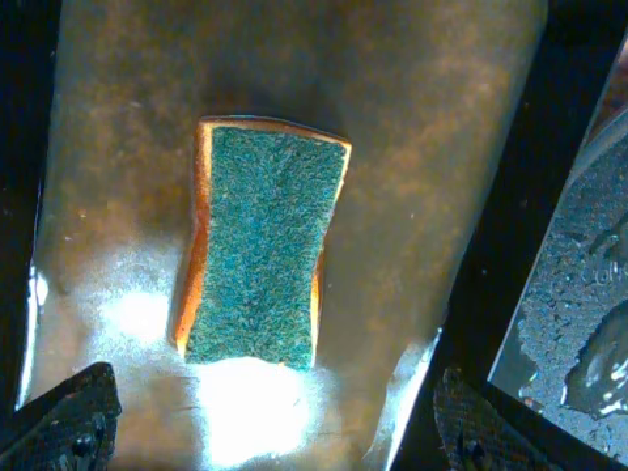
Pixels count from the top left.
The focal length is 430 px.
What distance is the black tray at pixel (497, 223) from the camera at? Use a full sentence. In this image, the depth of the black tray at pixel (497, 223) is roughly 7.4 inches.
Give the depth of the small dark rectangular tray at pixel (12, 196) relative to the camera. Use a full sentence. The distance between the camera and the small dark rectangular tray at pixel (12, 196) comes out to 5.5 inches.
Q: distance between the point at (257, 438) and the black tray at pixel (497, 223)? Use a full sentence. A straight line from the point at (257, 438) to the black tray at pixel (497, 223) would be 5.8 inches long.
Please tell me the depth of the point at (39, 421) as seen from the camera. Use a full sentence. Measured from the camera, the point at (39, 421) is 2.5 inches away.
